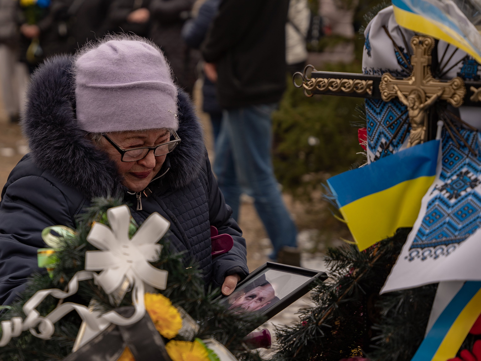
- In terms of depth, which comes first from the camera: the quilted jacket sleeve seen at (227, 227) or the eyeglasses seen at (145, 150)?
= eyeglasses
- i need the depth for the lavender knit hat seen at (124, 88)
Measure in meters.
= 1.66
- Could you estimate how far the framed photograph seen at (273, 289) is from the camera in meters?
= 1.60
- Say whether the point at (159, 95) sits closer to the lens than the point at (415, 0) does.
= No.
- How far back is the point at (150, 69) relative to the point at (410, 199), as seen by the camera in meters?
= 0.40
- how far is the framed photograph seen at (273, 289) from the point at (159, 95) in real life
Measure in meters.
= 0.44
